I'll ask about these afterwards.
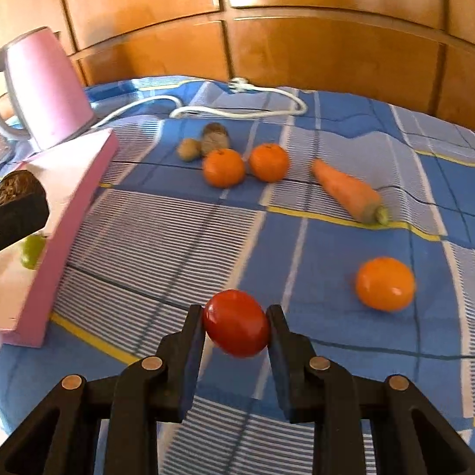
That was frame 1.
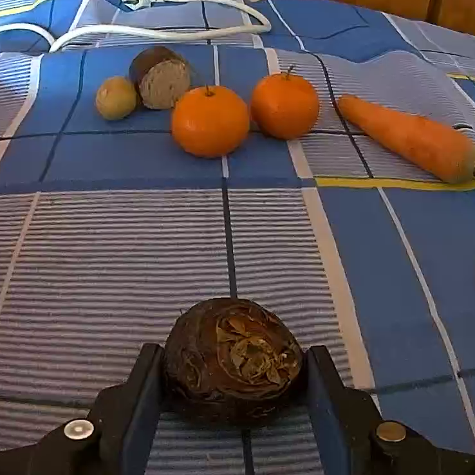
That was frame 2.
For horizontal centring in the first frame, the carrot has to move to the left.
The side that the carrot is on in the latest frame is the right.
